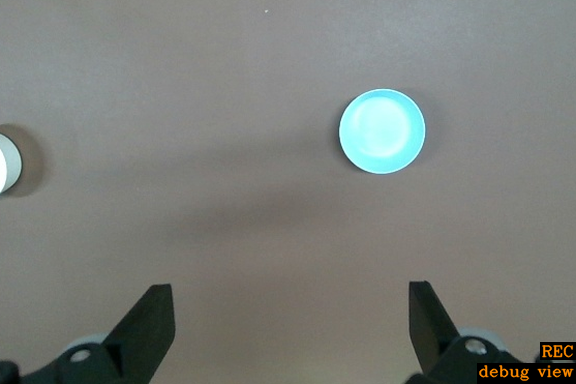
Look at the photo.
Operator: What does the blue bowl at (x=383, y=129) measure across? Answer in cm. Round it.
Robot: 12 cm
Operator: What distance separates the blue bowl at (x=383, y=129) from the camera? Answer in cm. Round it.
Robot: 59 cm
